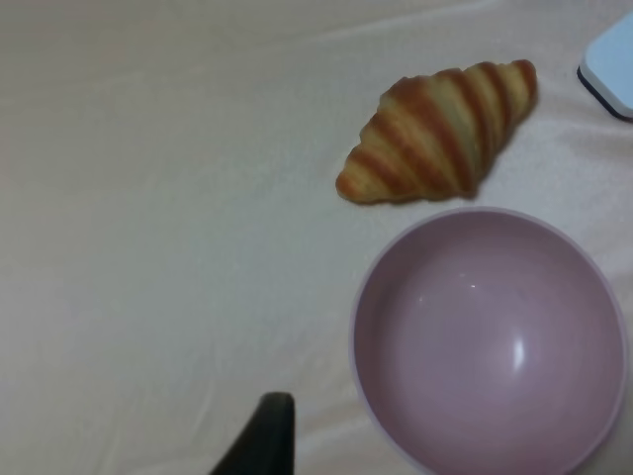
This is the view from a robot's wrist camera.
In this photo, of the spot at <549, 47> and the croissant at <440, 132>, the more distant one is the spot at <549, 47>.
In this photo, of the spot at <19, 195> and the spot at <537, 374>, the more distant one is the spot at <19, 195>.
The spot at <375, 359> has a depth from the camera of 34.5 centimeters.
